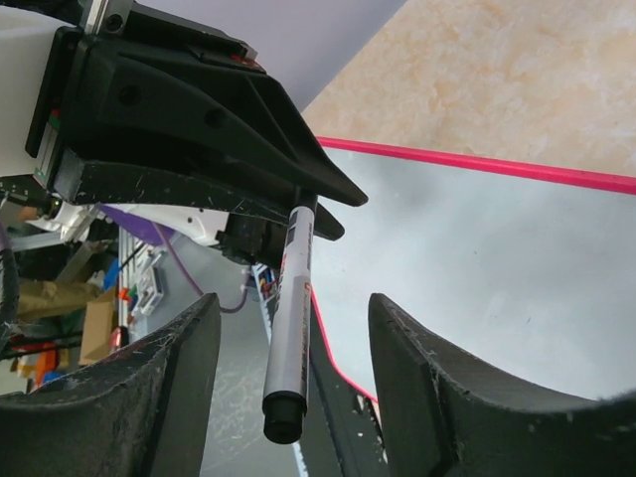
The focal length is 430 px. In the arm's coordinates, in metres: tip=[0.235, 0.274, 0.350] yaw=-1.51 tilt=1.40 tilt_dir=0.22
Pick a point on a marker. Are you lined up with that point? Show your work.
Marker: pixel (293, 297)
Spot straight below the gripper: (556, 394)
Error right in the picture ≈ 0.008 m (measured parallel to the ground, though from here the point appears left of the landing spot)
Error up in the picture ≈ -0.003 m
Picture right, in the arm's axes = (cos(yaw), sin(yaw)) = (cos(-1.51), sin(-1.51)) = (0.061, -0.998)
Picture up, in the arm's axes = (-sin(yaw), cos(yaw)) = (0.998, 0.061)
Move = error right × picture right + error up × picture up = 0.008 × (0.061, -0.998) + (-0.003) × (0.998, 0.061) = (-0.003, -0.008) m
Target = tip + move = (0.235, 0.274) + (-0.003, -0.008) = (0.232, 0.266) m
Length of the move = √((-0.003)² + (-0.008)²) = 0.009 m
Lined up (within 0.02 m)? 0.009 < 0.02, so yes
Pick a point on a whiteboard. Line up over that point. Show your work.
Whiteboard: pixel (565, 277)
Spot straight below the gripper: (556, 394)
Error right in the picture ≈ 0.062 m
Error up in the picture ≈ 0.033 m
Picture right, in the arm's axes = (cos(yaw), sin(yaw)) = (cos(-1.51), sin(-1.51)) = (0.061, -0.998)
Picture up, in the arm's axes = (-sin(yaw), cos(yaw)) = (0.998, 0.061)
Move = error right × picture right + error up × picture up = 0.062 × (0.061, -0.998) + 0.033 × (0.998, 0.061) = (0.037, -0.060) m
Target = tip + move = (0.235, 0.274) + (0.037, -0.060) = (0.272, 0.214) m
Length of the move = √(0.037² + (-0.060)²) = 0.070 m
Lined up to begin with (within 0.02 m)? 0.070 ≥ 0.02, so no
